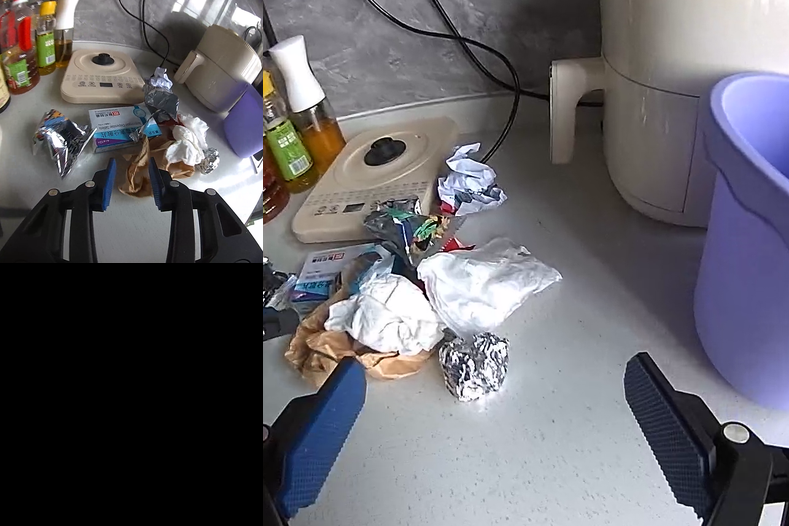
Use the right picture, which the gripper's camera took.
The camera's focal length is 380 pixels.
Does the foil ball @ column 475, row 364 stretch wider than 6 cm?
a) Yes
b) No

b

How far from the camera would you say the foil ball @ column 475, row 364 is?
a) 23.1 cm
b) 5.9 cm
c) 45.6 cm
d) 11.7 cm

a

